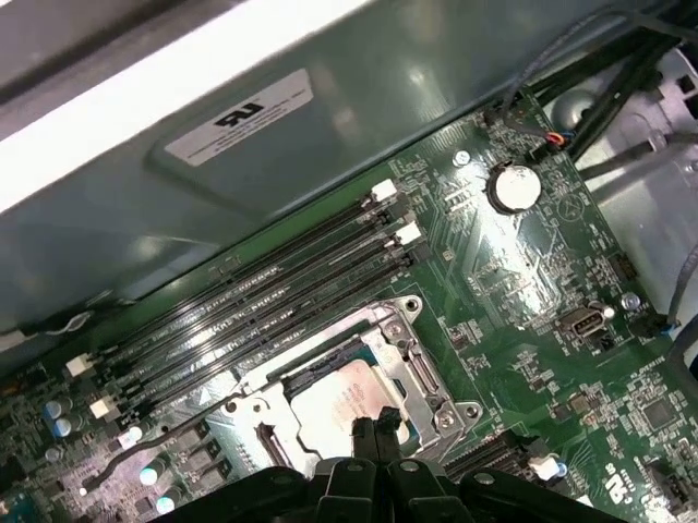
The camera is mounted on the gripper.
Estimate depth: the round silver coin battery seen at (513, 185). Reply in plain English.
I'd estimate 192 mm.

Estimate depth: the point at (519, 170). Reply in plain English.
I'd estimate 192 mm.

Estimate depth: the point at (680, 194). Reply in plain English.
I'd estimate 211 mm.

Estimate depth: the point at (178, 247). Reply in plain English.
I'd estimate 159 mm.

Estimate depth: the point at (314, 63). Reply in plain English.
I'd estimate 80 mm.

